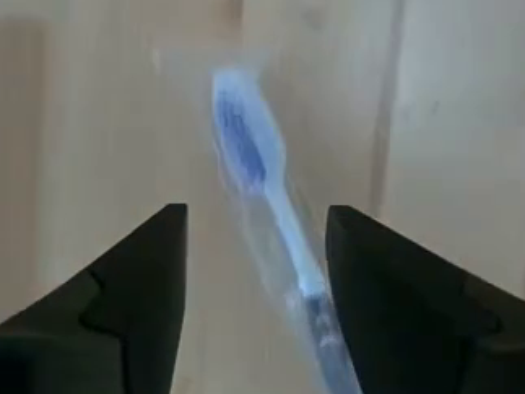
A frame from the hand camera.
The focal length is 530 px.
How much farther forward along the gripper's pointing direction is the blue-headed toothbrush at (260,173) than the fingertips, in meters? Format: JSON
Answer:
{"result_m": 0.036}
